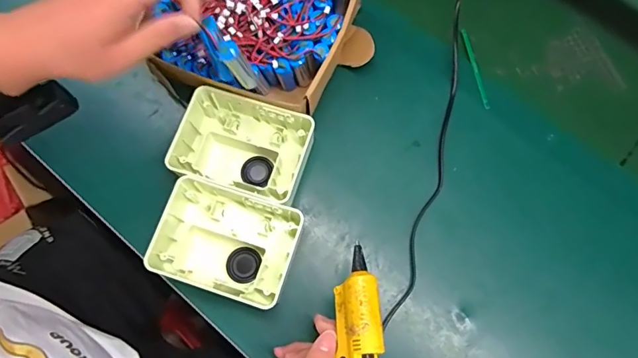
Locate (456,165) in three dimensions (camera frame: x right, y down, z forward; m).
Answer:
(0.162, -0.016, 0.516)

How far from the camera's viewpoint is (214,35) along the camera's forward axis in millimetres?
381

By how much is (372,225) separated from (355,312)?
144mm

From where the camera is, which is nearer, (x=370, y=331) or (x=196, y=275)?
(x=370, y=331)

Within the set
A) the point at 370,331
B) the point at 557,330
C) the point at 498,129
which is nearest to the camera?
the point at 370,331

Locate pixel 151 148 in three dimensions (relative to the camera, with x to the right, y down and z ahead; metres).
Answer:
(-0.208, -0.038, 0.545)

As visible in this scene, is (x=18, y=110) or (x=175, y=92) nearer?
(x=18, y=110)

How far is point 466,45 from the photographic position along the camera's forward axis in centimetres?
56.2

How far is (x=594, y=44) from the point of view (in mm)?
592

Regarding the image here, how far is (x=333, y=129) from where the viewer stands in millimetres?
529

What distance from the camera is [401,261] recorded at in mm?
487

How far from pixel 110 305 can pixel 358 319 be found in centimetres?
37.2

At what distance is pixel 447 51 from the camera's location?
1.823ft

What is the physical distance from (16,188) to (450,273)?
88.6 cm

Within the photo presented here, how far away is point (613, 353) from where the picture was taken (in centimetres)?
46.9

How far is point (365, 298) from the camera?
376 millimetres

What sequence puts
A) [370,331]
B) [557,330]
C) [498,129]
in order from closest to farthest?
[370,331]
[557,330]
[498,129]

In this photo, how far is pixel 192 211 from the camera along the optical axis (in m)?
0.50

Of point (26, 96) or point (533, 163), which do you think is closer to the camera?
point (26, 96)

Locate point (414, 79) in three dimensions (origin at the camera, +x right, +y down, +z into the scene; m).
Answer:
(0.119, -0.124, 0.547)

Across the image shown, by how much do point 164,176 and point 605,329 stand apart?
1.761 ft

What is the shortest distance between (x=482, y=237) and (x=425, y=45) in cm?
25.1

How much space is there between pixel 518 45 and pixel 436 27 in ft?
0.37
